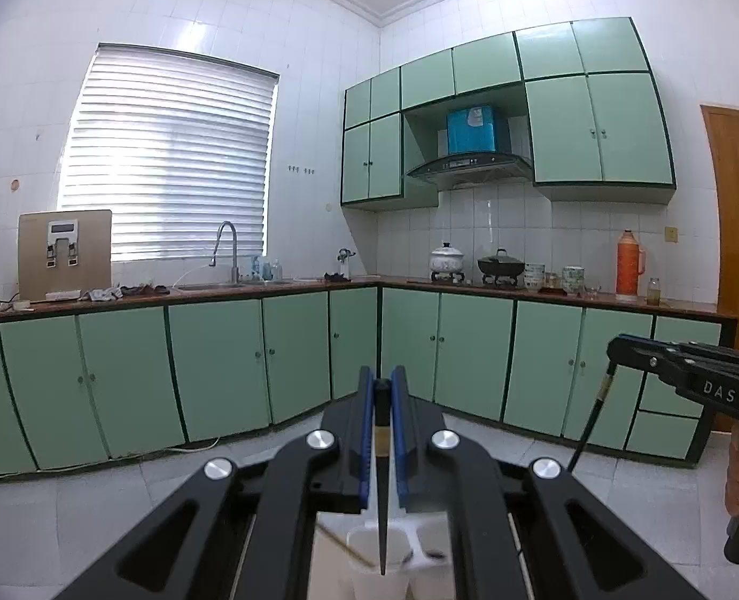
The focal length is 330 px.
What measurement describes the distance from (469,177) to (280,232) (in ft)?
4.428

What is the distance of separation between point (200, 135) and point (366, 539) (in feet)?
7.294

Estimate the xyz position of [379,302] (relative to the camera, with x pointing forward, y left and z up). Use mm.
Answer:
(2228, -69, -14)

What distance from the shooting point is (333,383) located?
6.556 feet

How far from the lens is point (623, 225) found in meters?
1.498

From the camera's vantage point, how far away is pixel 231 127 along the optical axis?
6.108 feet

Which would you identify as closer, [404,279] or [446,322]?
[446,322]

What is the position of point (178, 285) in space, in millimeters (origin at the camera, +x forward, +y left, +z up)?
(1741, 1150, 83)

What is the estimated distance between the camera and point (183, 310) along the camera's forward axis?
51.65 inches

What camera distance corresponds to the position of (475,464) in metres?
0.068

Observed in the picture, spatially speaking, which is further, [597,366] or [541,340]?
[541,340]

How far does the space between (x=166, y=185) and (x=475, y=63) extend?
205.3 centimetres

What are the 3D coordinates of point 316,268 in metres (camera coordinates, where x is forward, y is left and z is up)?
(2.505, 0.408, 0.242)

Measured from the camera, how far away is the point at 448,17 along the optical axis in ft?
6.895

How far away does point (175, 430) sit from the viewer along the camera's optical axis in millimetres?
1299

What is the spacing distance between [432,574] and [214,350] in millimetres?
1407

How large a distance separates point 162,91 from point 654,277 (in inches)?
126.80

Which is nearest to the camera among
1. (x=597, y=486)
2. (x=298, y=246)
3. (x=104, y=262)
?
(x=597, y=486)

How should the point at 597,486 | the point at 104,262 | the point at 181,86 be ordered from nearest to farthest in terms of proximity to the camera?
the point at 597,486
the point at 104,262
the point at 181,86

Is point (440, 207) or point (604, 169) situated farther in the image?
point (440, 207)

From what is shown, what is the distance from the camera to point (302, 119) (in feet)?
7.344

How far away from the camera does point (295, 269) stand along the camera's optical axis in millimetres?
2360

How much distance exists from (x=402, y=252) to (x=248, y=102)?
1.741 metres
